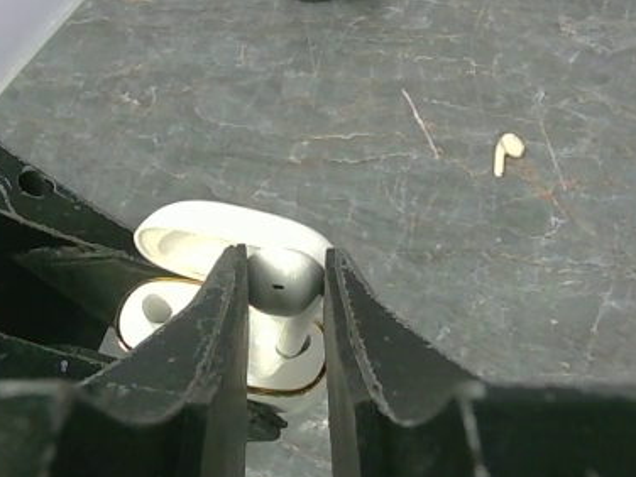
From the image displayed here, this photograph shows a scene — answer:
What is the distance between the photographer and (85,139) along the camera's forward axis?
56.1 cm

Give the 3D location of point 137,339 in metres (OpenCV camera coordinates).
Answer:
(-0.043, 0.024, 0.161)

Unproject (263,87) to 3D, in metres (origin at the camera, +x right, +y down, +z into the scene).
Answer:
(-0.046, -0.126, 0.542)

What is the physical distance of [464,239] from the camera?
450 millimetres

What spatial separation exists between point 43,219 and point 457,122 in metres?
0.371

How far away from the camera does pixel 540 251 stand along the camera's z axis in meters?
0.435

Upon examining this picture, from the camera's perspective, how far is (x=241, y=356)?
90 millimetres

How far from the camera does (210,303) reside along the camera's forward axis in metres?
0.110

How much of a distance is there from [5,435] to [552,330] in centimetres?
41.4

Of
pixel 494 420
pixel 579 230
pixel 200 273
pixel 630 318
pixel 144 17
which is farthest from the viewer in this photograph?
pixel 144 17

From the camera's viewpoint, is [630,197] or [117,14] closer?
[630,197]

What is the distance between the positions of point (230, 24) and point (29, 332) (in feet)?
1.448

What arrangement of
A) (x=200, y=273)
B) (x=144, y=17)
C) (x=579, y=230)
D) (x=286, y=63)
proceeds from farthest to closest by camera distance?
(x=144, y=17)
(x=286, y=63)
(x=579, y=230)
(x=200, y=273)

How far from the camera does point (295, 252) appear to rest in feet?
0.498

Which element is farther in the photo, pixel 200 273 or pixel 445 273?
pixel 445 273

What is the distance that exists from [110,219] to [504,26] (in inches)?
16.74

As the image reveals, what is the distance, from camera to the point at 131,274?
0.176 meters

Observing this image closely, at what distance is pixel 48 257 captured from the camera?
0.182m

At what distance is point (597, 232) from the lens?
1.416 ft

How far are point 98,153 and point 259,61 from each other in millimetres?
157

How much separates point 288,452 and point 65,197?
0.285 meters

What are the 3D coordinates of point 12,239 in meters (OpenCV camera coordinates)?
(-0.084, 0.000, 0.179)

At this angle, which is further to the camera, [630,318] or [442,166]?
[442,166]
